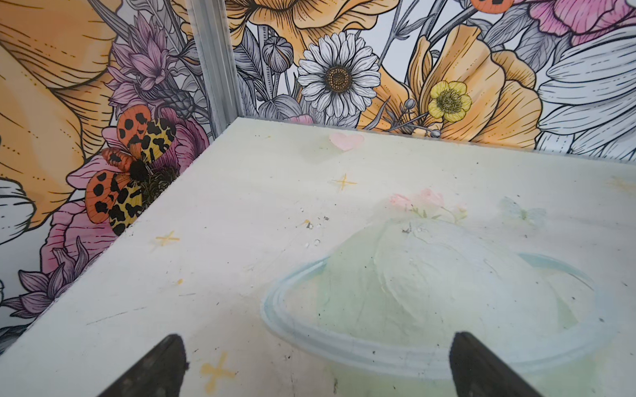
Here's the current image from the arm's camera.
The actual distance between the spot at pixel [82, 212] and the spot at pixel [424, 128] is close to 456 millimetres.
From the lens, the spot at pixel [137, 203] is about 348 millimetres away.
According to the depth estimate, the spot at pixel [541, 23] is 325 millimetres from the camera.
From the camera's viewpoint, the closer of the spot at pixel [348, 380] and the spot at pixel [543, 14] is the spot at pixel [348, 380].
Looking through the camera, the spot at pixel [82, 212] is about 283 millimetres away.
